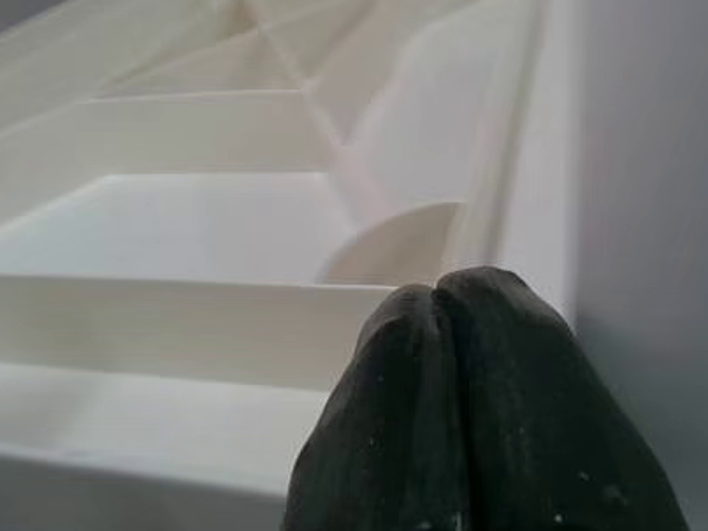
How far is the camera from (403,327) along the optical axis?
0.075 m

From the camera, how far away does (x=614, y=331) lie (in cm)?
8.6

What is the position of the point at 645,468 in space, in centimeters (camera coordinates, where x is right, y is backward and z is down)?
(2.6, -6.3, 1.8)

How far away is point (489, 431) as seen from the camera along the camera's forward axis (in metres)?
0.063

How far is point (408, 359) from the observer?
6.9cm

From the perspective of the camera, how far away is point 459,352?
7.2cm

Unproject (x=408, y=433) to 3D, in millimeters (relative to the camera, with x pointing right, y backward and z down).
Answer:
(5, -63, 15)

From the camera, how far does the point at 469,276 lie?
8.2 cm

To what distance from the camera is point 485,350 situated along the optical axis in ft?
0.232

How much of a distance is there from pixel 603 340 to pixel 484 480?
34 millimetres

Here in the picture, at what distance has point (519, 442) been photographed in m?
0.062

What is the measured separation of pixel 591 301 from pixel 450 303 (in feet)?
0.065

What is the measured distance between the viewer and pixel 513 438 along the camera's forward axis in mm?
62

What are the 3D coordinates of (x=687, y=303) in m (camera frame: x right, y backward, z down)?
(0.038, -0.078, 0.004)
